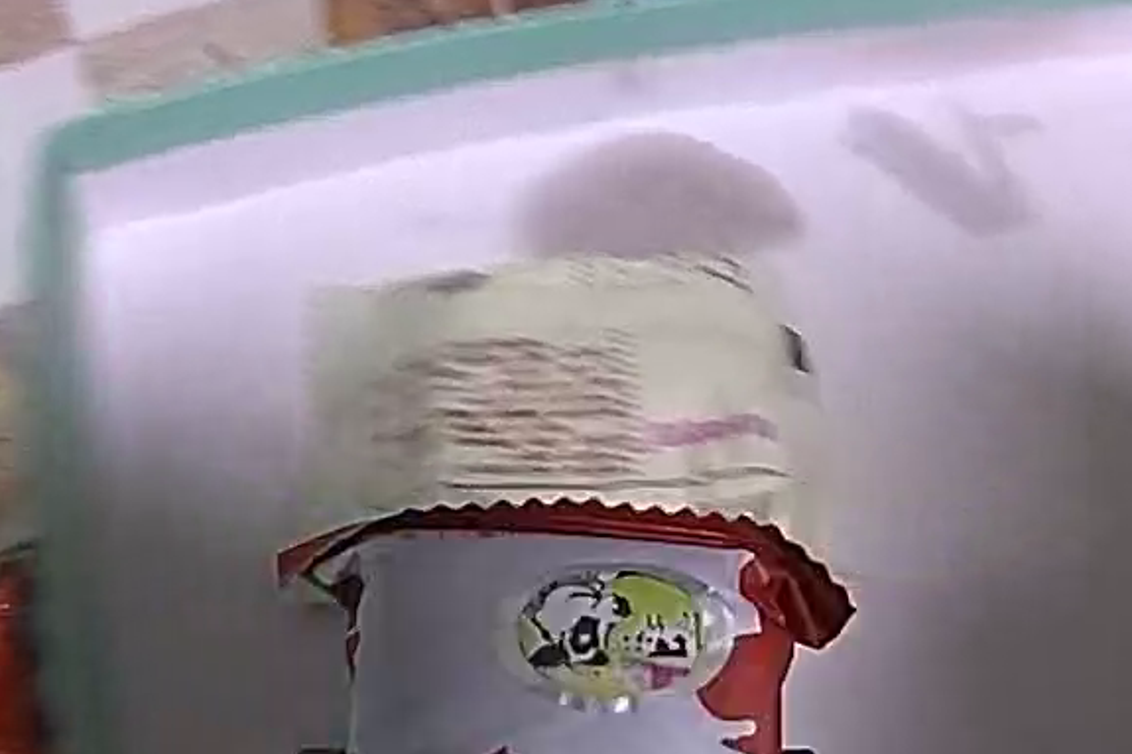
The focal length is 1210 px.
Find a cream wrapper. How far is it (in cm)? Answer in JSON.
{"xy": [569, 382], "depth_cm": 19.5}
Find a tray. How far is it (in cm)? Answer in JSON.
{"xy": [1075, 239], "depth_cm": 24.1}
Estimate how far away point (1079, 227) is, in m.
0.243
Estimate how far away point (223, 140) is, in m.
0.222
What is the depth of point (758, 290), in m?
0.211
